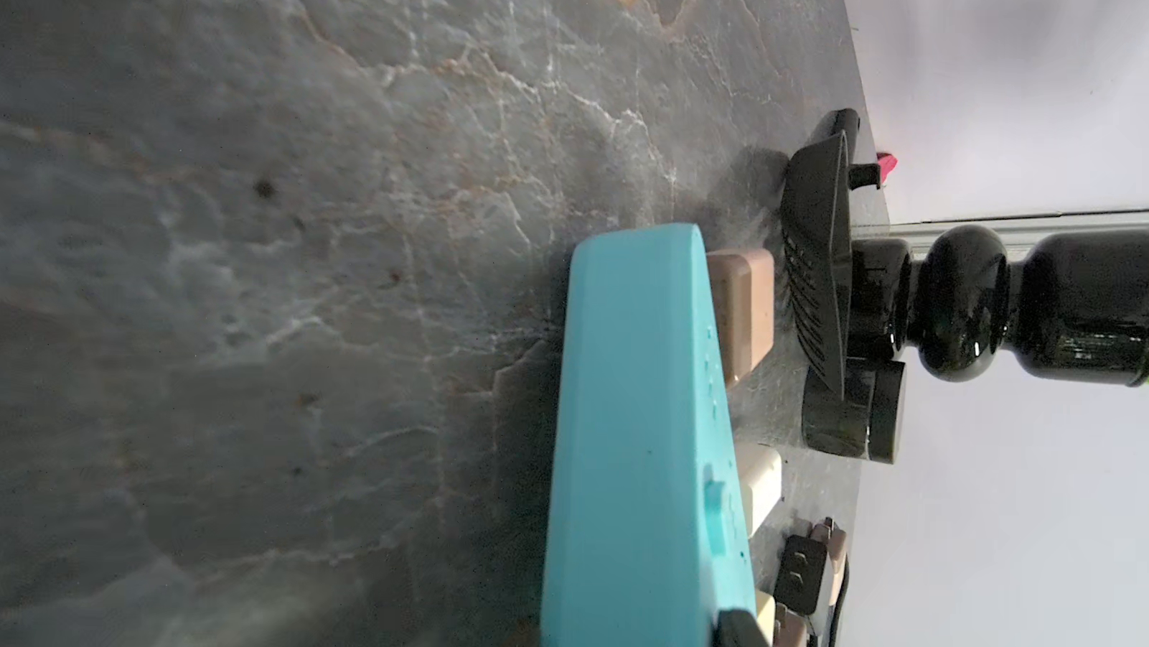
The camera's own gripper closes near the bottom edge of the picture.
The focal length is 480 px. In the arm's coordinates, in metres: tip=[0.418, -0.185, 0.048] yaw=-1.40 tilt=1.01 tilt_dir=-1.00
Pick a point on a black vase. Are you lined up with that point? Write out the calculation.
Black vase: at (1074, 307)
Where the gripper would land if lowered vertically: (495, 583)
Error right in the picture ≈ 0.314 m
Error up in the picture ≈ 0.055 m
Picture right, in the arm's axes = (cos(yaw), sin(yaw)) = (cos(-1.40), sin(-1.40)) = (0.170, -0.985)
Picture up, in the arm's axes = (-sin(yaw), cos(yaw)) = (0.985, 0.170)
Move = error right × picture right + error up × picture up = 0.314 × (0.170, -0.985) + 0.055 × (0.985, 0.170) = (0.108, -0.300) m
New position = tip + move = (0.418, -0.185) + (0.108, -0.300) = (0.526, -0.485) m
Length of the move = √(0.108² + (-0.300)²) = 0.319 m
Lined up (within 0.02 m)? 0.319 ≥ 0.02, so no
